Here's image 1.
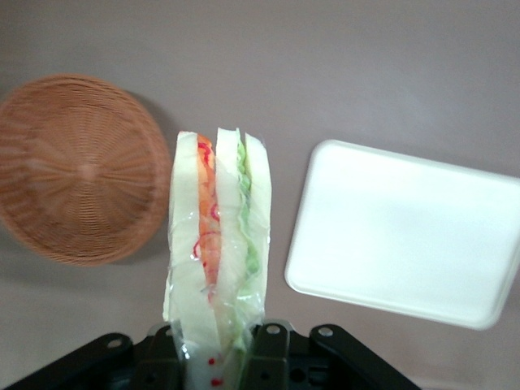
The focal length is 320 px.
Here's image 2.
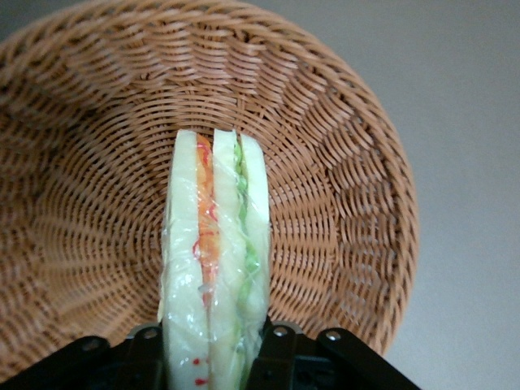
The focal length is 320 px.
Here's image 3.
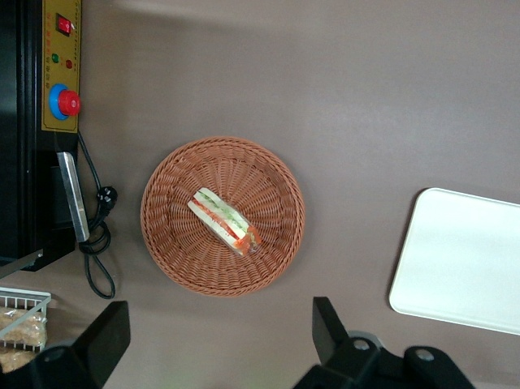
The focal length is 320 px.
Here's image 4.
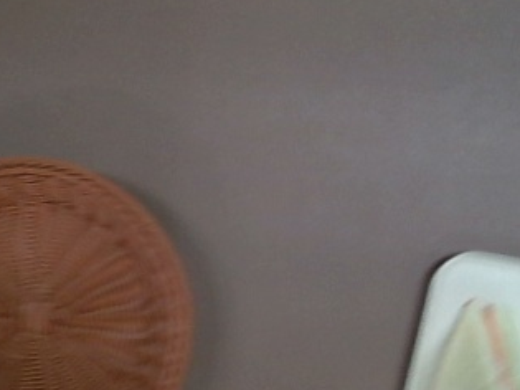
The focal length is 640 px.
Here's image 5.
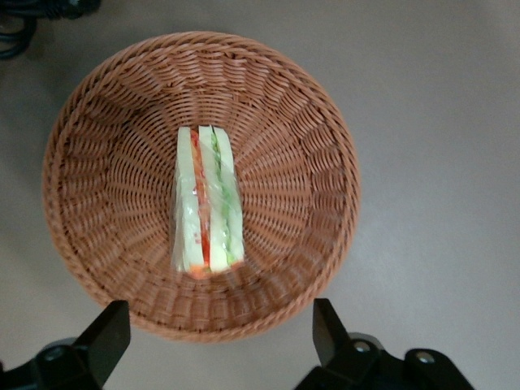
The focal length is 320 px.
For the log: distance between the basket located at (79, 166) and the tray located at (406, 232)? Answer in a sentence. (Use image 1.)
It comes to 55.8cm.
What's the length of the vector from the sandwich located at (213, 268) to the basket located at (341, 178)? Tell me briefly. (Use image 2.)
13.9cm
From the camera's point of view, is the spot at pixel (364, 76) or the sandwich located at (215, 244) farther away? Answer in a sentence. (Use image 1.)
The spot at pixel (364, 76), it's more distant.
